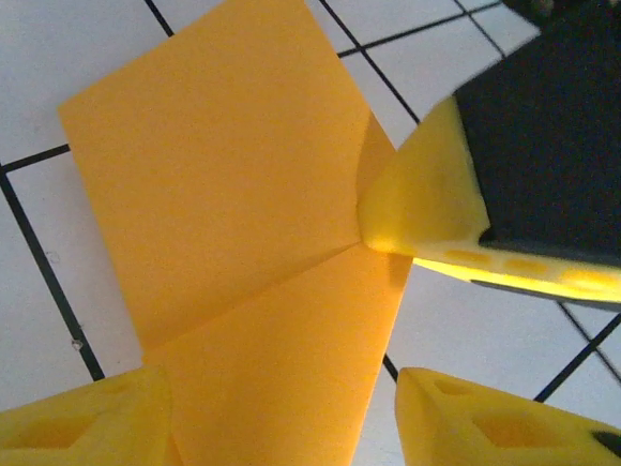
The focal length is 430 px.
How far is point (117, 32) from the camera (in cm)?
21.2
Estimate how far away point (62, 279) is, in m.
0.16
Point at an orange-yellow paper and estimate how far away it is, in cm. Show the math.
Location: (227, 151)
Opposite edges: (121, 286), (356, 213)
Apparent span = sqrt((356 - 121)**2 + (286 - 213)**2) = 246 px
True span ~ 7.8 cm
Distance from the camera = focal length * true span / apparent span = 430 * 7.8 / 246 = 13.6 cm
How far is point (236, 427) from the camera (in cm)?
11.4
